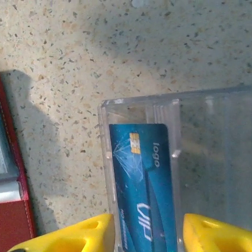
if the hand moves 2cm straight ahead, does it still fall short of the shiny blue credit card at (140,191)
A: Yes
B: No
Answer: A
